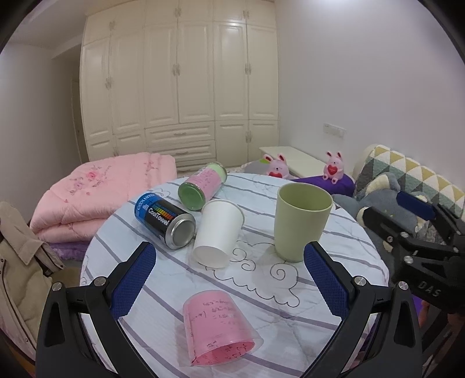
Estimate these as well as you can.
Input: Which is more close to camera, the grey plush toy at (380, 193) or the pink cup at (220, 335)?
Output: pink cup
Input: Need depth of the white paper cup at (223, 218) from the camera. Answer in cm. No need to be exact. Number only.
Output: 26
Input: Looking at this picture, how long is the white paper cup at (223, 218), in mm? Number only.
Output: 103
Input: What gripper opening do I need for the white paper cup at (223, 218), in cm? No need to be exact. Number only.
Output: 6
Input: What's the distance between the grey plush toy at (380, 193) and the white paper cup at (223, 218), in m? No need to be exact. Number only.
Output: 0.75
